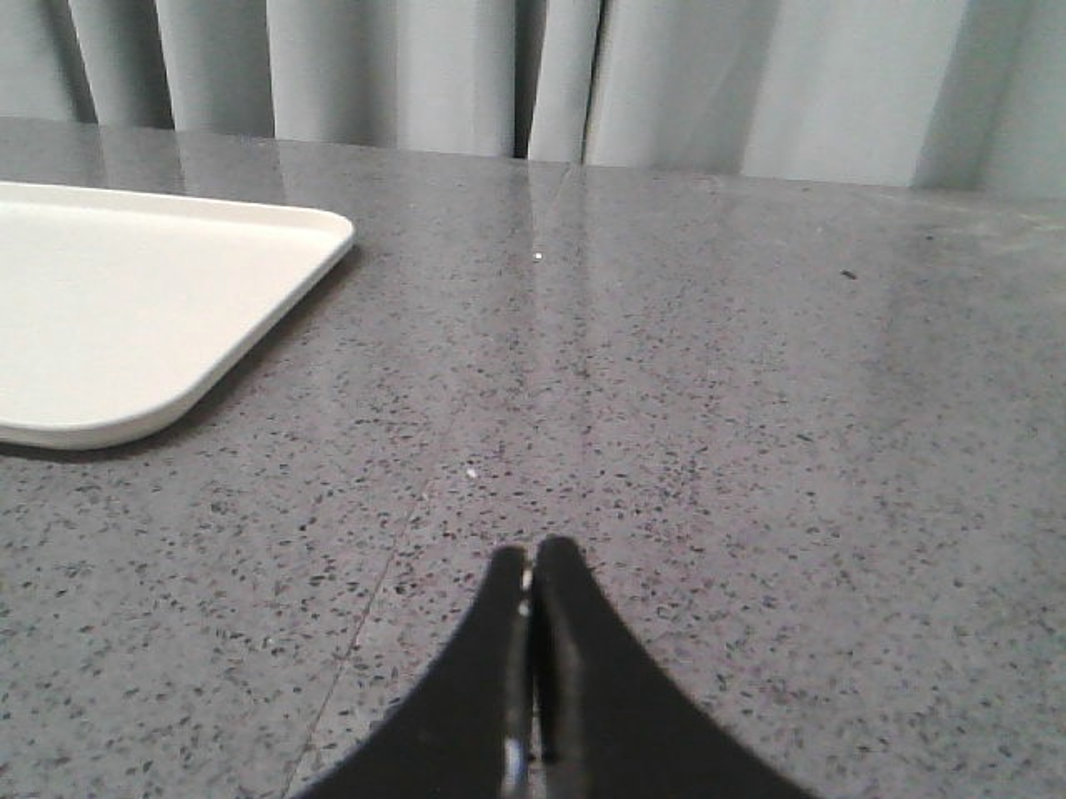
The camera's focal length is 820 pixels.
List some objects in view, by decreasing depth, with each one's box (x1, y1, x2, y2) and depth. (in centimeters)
white curtain: [0, 0, 1066, 196], 55.8 cm
white plastic tray: [0, 183, 353, 449], 35.2 cm

